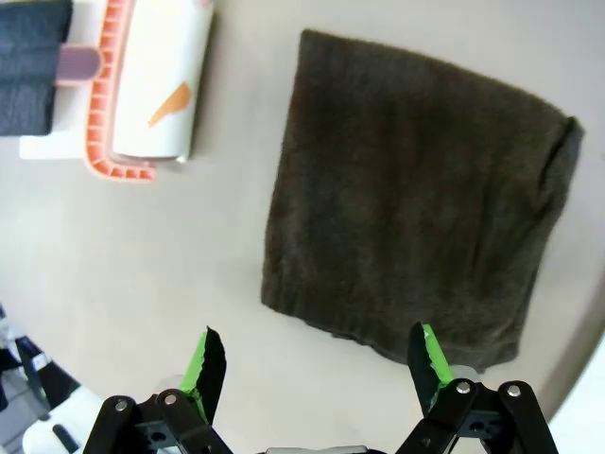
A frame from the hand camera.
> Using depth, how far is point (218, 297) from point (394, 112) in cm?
17.4 centimeters
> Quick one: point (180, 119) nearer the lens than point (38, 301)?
yes
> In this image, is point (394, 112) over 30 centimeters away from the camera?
no
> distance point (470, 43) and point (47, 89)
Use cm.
23.6 centimeters
